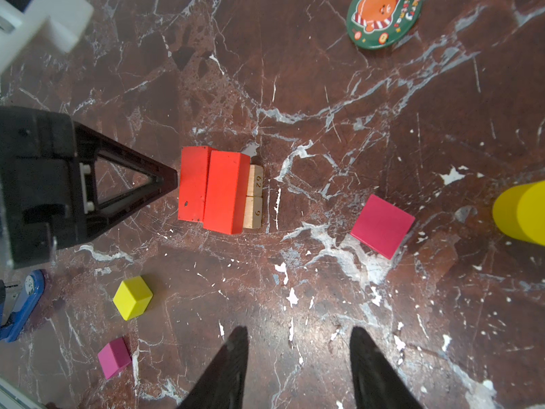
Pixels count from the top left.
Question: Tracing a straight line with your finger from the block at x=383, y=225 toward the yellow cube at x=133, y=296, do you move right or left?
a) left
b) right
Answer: a

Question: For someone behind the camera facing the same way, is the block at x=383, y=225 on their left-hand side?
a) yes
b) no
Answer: b

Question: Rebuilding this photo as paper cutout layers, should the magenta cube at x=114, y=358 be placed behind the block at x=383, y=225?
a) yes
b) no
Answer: a

